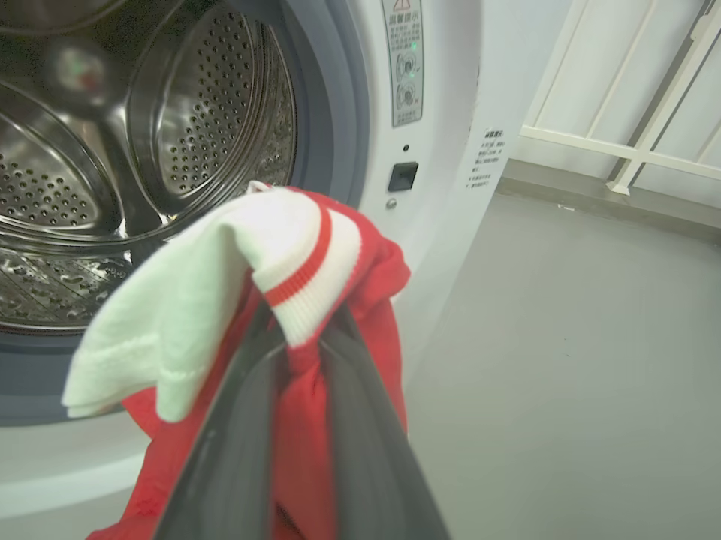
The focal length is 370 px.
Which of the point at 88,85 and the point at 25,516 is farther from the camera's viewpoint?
the point at 88,85

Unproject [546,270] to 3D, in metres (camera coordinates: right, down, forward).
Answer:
(0.539, 0.000, 1.162)

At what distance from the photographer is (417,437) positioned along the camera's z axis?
66.0 centimetres

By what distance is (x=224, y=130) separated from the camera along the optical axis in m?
0.58

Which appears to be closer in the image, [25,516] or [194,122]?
[25,516]

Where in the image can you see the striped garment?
(283, 247)

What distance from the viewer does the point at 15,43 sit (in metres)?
0.36

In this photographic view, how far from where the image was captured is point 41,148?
1.439 feet

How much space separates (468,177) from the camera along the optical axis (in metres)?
0.31

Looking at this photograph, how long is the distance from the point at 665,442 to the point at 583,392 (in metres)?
0.15

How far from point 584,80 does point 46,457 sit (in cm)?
241.1

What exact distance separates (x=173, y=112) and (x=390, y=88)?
0.42 m

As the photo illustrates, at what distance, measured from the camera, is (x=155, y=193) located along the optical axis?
0.57m

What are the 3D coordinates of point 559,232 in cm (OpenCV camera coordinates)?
(67.3, -12.8, 135.1)

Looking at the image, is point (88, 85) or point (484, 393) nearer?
point (88, 85)

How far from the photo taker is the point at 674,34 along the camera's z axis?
1.77 meters

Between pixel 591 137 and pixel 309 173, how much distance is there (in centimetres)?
225.2

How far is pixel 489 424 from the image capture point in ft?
2.32
